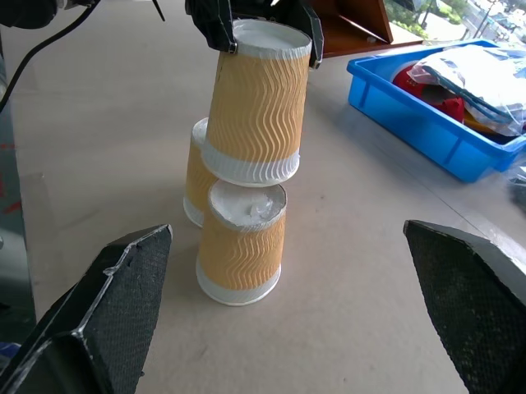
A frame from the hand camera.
From the image, the width of the top cup @ (251, 148) is estimated at 5.6 cm.
A ruler laid along the top cup @ (251, 148) would read about 10.3 cm.
Relative to the camera, the top cup @ (251, 148) sits at a depth of 19.5 cm.
